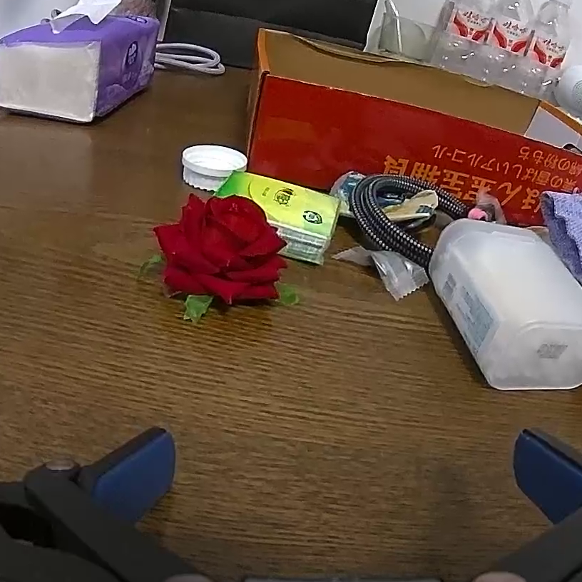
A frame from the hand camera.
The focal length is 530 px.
**In a pixel editor, which arrow, left or right, would you hold to drag a marker placed on the purple tissue pack over to the white cap at (207, 166)?**
right

**For the red rose at (223, 247) to have a smaller x coordinate than the purple tissue pack, which way must the x-axis increase across the image: left or right?**
left

**In a camera coordinate system whose z axis points into the scene, would the purple tissue pack sit at a higher z than the red rose at (223, 247)?**
yes

**Assuming identical actual sizes, which would cover fewer pixels: the purple tissue pack or the red rose at (223, 247)?**
the purple tissue pack

